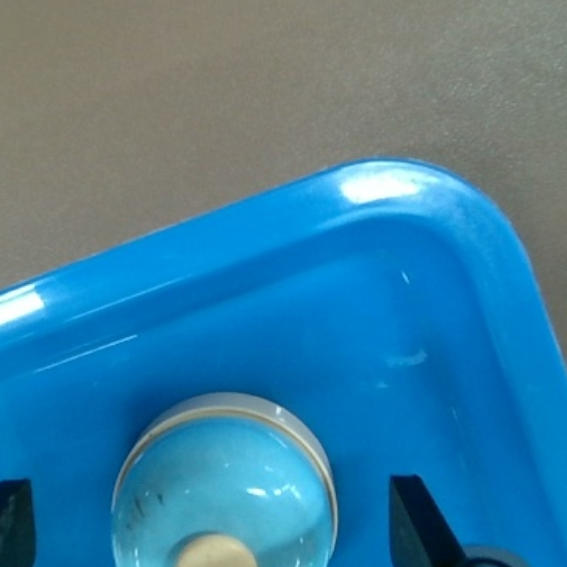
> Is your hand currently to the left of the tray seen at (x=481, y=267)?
yes
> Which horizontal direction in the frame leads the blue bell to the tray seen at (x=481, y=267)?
right
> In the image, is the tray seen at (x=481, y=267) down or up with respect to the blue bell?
up
